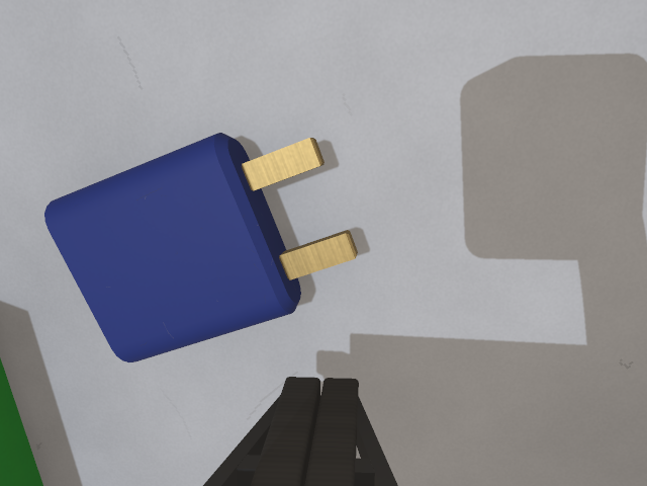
1. Estimate how far from the lens the charger @ (x=188, y=246) is. Round it.
9 cm
2. How far from pixel (x=619, y=171) is the charger @ (x=188, y=246)? Round it.
10 cm
3. Estimate how far from the lens pixel (x=327, y=135) is. Round it.
9 cm
4. What's the straight distance from pixel (x=542, y=306) over to pixel (x=394, y=150)? Round it.
5 cm
5. How far does pixel (x=542, y=98) sit from pixel (x=327, y=135)? Round it.
5 cm
6. Looking at this photo, what's the depth of pixel (x=542, y=98)? Round it.
8 cm
7. what is distance of pixel (x=619, y=171) to the camera
Round it.
8 cm
